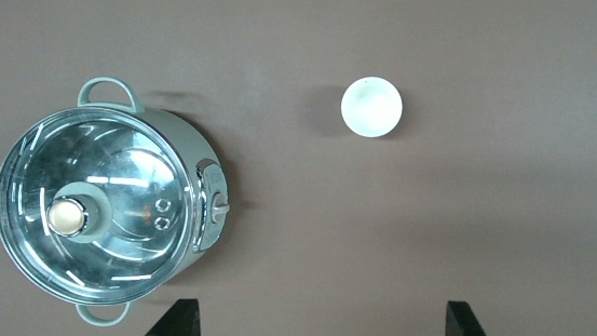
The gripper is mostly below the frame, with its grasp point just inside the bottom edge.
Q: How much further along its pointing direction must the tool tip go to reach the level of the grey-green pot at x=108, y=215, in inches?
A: Around 12.1 in forward.
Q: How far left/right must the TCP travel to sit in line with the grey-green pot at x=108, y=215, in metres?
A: Roughly 0.264 m left for the grey-green pot at x=108, y=215.
